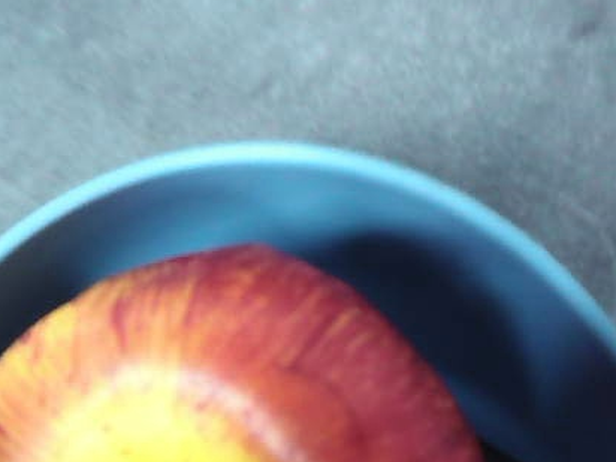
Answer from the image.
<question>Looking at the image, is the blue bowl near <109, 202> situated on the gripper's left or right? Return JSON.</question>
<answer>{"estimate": "left"}</answer>
